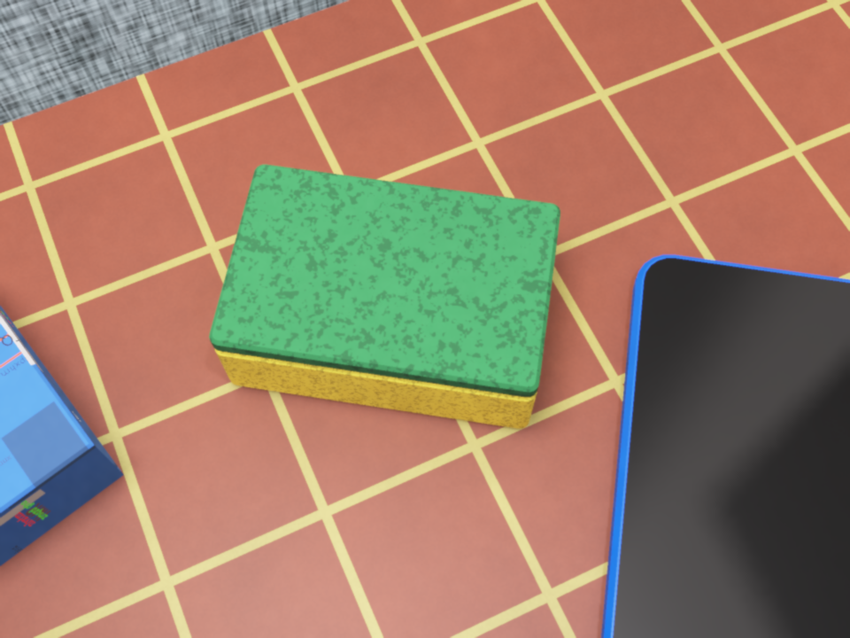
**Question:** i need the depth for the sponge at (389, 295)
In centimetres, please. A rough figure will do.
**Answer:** 27 centimeters

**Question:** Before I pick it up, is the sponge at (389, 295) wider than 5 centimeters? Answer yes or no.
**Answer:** yes

